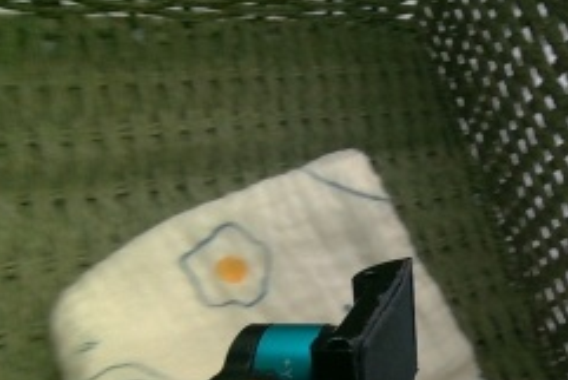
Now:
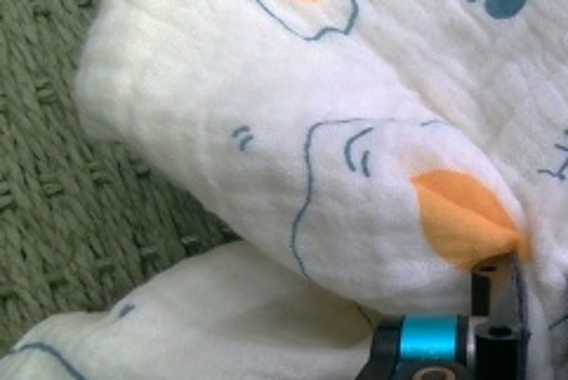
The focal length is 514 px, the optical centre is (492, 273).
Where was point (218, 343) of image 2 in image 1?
out of view
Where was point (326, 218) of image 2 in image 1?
out of view
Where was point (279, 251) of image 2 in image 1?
out of view
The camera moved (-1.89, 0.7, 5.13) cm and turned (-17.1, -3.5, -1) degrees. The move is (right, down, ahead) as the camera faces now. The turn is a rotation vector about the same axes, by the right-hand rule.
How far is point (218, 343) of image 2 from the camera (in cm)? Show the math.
Same point in image 1: out of view, so can't triangulate
Estimated depth ≈ 9.6 cm
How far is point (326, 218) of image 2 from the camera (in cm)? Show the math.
Same point in image 1: out of view, so can't triangulate
Estimated depth ≈ 9.3 cm
